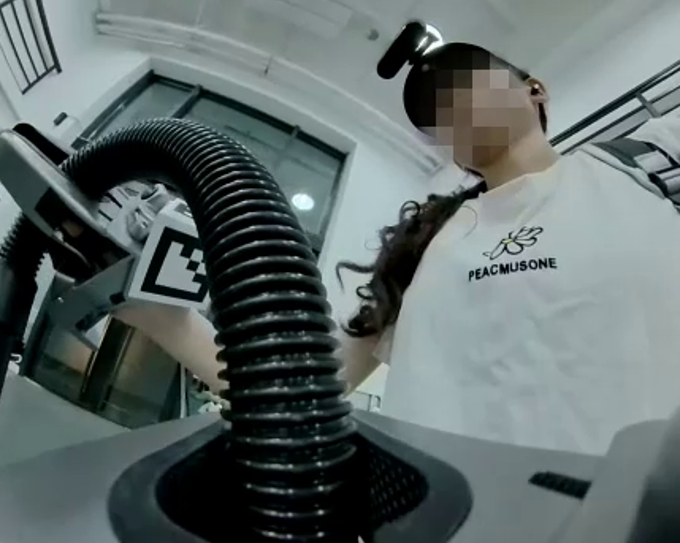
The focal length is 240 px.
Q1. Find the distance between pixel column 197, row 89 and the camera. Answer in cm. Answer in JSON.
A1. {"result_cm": 279.6}

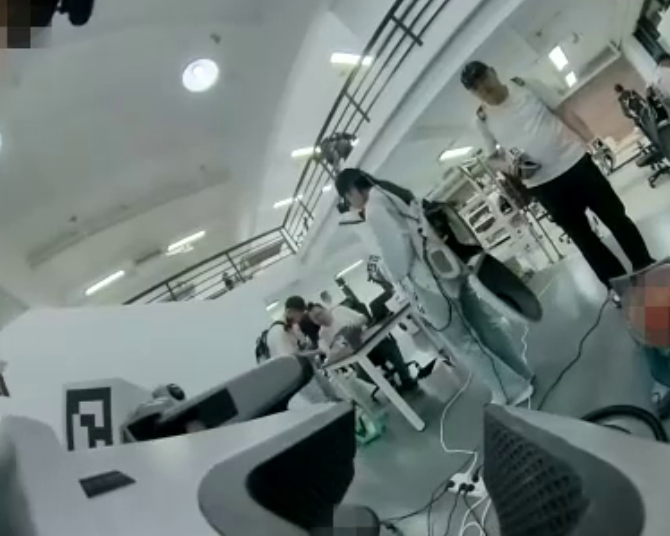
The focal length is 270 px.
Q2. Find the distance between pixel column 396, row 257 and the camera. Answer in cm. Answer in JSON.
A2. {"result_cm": 122.9}

